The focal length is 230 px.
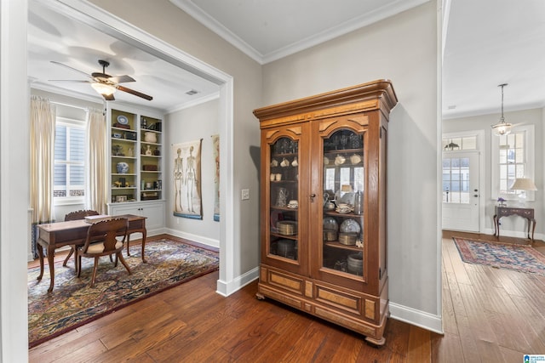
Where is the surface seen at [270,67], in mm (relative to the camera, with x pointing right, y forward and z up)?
(-29, 3039, 1529)

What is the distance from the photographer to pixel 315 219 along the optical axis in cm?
210

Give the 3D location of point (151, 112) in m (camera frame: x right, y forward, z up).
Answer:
(-2.85, 5.34, 1.62)

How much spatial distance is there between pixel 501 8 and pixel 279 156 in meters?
2.57

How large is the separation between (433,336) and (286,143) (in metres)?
2.13

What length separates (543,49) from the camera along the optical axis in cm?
290

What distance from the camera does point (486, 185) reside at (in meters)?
5.39

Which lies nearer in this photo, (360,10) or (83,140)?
(360,10)

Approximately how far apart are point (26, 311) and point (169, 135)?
185 inches

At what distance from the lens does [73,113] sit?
4.47 metres

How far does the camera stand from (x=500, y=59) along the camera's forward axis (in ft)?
10.3

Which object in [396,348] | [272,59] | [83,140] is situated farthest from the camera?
[83,140]

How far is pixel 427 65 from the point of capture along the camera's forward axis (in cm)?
200

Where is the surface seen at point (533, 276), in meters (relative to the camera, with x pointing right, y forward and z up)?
(3.49, 3.03, -1.27)

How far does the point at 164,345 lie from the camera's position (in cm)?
181

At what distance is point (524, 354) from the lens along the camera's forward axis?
66.6 inches

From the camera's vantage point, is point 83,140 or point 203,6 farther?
point 83,140

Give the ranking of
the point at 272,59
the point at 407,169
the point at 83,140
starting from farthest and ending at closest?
1. the point at 83,140
2. the point at 272,59
3. the point at 407,169

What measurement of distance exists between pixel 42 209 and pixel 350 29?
5.52m

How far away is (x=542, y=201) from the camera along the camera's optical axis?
15.9 feet

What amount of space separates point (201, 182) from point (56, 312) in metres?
2.95

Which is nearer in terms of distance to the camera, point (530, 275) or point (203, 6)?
point (203, 6)

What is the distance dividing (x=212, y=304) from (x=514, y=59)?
16.5ft
